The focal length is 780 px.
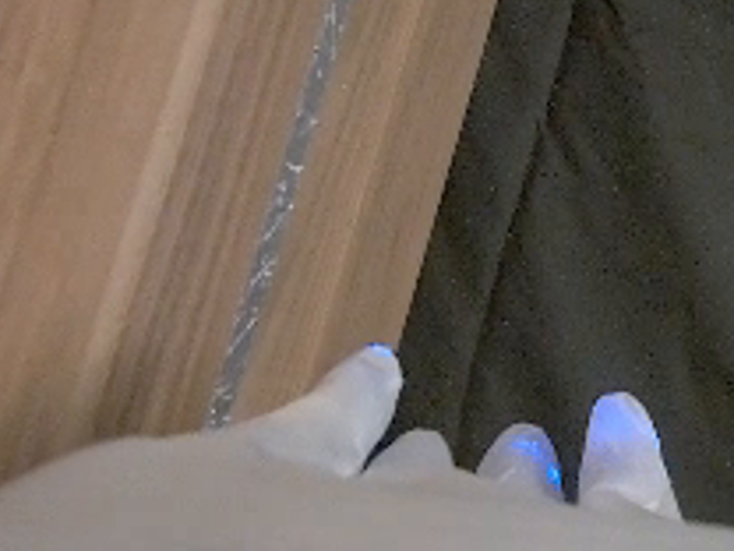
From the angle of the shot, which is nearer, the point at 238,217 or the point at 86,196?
the point at 86,196

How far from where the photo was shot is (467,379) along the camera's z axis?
0.537 meters

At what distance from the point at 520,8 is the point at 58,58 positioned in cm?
44.6

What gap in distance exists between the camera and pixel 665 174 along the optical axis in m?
0.531

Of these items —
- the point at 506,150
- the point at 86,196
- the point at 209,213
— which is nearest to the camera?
the point at 86,196

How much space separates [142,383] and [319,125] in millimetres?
117

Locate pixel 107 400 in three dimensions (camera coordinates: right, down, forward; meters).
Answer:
(-0.063, 0.032, 0.228)

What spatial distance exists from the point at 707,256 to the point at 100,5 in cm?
43.7

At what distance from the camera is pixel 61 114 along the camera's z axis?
0.612ft

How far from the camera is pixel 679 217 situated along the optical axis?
1.721 feet

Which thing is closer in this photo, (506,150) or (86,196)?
(86,196)

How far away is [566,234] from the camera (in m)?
0.539

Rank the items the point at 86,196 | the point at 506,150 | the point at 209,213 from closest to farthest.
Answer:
the point at 86,196, the point at 209,213, the point at 506,150

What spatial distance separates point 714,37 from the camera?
541 mm

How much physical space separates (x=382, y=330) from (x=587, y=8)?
0.265 metres

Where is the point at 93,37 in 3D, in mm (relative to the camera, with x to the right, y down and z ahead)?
(-52, -44, 190)

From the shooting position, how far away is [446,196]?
55.8cm

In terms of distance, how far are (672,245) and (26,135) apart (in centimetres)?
44.1

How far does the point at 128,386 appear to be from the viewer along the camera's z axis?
0.772ft

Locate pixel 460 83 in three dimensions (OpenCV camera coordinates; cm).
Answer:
(6.5, -11.4, 52.5)

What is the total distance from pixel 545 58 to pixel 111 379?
0.421 m

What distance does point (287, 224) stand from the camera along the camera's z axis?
1.023 ft
